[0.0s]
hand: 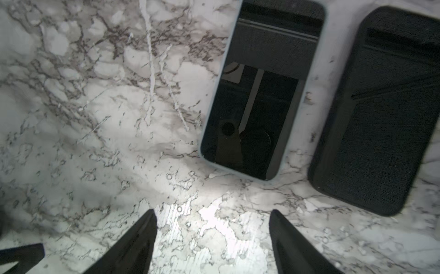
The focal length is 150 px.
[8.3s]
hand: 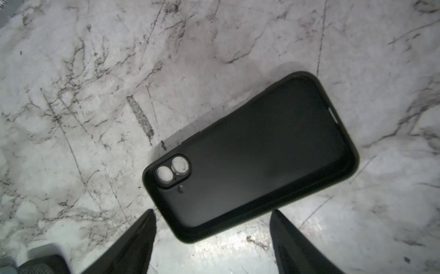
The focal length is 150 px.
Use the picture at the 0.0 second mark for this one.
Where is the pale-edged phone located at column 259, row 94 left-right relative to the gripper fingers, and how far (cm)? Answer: Close to 4.1 centimeters right.
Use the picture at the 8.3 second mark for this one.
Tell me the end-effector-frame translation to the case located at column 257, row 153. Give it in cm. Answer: It needs 3.4 centimeters right, 2.2 centimeters up and 3.4 centimeters forward.
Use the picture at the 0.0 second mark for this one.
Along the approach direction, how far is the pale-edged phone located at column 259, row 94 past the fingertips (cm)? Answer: 6.9 centimeters more.
